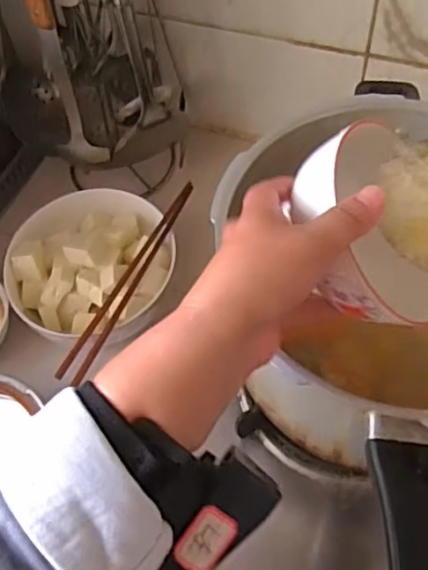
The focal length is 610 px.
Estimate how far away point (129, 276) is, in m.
0.600
